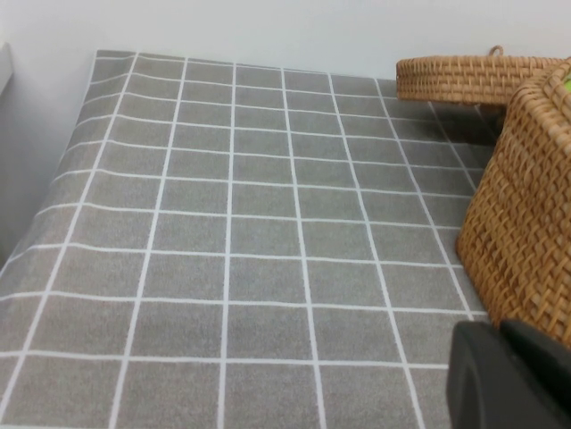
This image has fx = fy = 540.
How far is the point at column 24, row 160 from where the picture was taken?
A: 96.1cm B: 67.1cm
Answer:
B
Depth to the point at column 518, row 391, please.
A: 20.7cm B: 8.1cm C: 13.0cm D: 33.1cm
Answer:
B
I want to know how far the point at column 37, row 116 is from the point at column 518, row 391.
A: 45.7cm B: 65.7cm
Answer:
B
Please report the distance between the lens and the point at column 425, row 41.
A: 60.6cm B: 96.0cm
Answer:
A
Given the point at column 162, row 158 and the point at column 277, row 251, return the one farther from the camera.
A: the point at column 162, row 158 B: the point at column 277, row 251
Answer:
A
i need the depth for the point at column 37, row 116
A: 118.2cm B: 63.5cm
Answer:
B
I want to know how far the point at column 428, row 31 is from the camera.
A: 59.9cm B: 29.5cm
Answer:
A
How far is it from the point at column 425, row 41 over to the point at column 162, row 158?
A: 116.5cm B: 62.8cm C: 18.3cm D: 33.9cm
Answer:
D
